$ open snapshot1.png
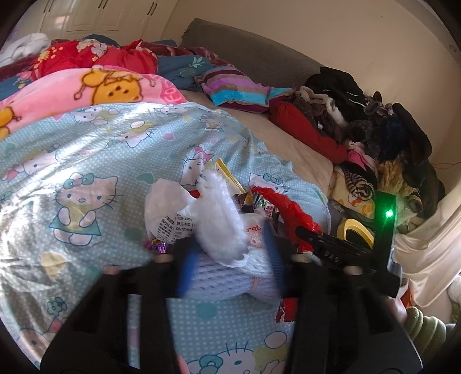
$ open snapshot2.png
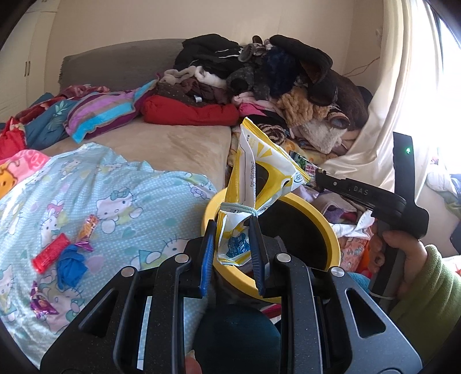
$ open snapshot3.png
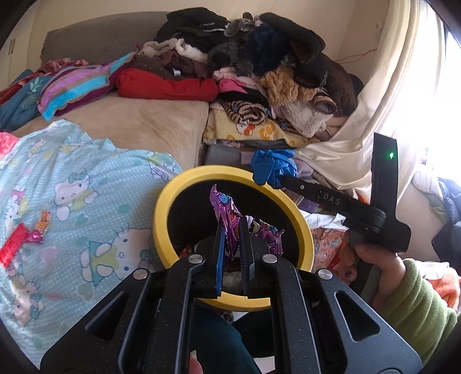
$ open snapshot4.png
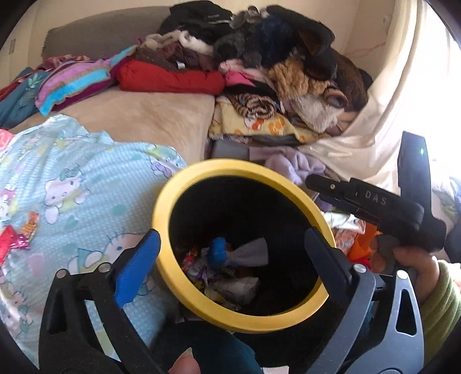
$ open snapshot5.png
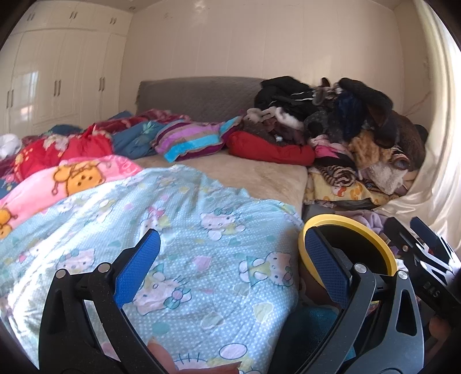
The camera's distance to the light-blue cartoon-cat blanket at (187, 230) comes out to 14.6 inches.
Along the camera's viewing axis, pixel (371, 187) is 31.6 inches out.
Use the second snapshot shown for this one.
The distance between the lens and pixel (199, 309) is 8.3 inches.
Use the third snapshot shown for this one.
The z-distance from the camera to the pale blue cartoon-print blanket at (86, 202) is 9.2 inches.
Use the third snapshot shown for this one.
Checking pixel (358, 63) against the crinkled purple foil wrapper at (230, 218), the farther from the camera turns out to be pixel (358, 63).
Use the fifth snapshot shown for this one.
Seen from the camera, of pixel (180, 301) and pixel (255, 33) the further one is pixel (255, 33).
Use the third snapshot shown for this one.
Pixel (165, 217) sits 9.1 inches from the camera.
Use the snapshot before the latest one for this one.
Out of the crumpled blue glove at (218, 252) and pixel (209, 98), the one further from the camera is pixel (209, 98).
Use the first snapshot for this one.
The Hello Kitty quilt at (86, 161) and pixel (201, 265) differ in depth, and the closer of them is pixel (201, 265).
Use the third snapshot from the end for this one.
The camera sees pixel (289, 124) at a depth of 34.4 inches.
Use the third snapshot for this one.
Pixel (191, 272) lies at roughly 2.7 inches from the camera.
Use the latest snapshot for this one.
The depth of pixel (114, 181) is 19.6 inches.
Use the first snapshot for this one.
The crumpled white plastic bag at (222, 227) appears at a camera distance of 4.2 inches.
